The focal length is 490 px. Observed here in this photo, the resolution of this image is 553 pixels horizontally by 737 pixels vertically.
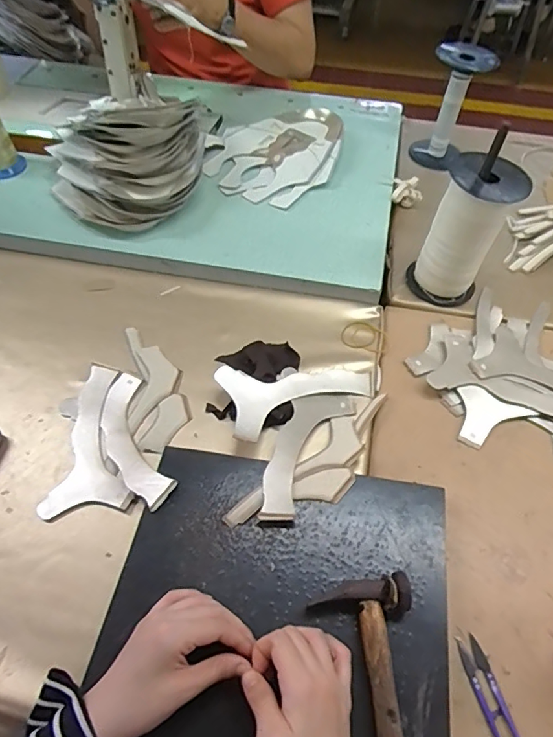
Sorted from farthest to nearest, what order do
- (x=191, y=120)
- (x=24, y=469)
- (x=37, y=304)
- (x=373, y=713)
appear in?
(x=191, y=120), (x=37, y=304), (x=24, y=469), (x=373, y=713)

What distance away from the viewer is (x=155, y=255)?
70.7 centimetres

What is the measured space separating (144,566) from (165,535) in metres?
0.033

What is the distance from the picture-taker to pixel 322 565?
0.452m

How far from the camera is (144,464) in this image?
0.523 metres

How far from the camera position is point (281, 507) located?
0.478 m

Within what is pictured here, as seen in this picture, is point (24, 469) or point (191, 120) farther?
point (191, 120)

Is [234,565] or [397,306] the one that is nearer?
[234,565]

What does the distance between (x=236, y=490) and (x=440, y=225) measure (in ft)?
1.370

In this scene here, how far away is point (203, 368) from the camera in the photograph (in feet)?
1.996

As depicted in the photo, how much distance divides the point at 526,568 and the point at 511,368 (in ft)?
0.793

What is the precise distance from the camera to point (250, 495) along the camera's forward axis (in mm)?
484

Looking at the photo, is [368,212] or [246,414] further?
[368,212]

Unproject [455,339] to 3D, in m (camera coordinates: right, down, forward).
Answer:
(0.232, -0.037, 0.635)

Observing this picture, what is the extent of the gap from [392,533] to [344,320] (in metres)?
0.293

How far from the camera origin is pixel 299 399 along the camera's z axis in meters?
0.567

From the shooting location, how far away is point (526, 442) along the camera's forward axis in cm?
56.0

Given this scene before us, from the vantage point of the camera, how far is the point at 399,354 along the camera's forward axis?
631 millimetres

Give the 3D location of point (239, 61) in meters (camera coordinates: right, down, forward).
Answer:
(-0.069, -0.589, 0.979)

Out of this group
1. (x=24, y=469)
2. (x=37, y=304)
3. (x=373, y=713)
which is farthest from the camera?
(x=37, y=304)

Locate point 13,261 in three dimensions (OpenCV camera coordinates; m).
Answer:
(-0.370, -0.150, 0.711)

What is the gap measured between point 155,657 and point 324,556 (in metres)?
0.171

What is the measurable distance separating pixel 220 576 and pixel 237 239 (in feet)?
1.511
